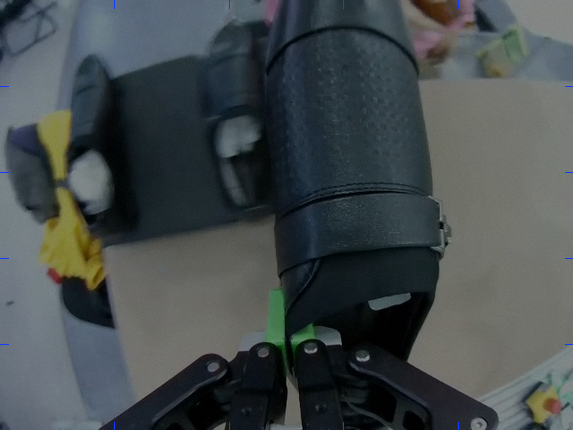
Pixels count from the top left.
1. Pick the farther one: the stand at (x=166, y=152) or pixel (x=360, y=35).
the stand at (x=166, y=152)
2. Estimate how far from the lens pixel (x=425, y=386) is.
~8.2 centimetres
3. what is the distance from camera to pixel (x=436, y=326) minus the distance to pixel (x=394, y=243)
~36.2 centimetres
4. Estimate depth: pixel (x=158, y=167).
~42.8 centimetres
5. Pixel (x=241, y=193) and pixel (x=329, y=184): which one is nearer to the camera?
pixel (x=329, y=184)
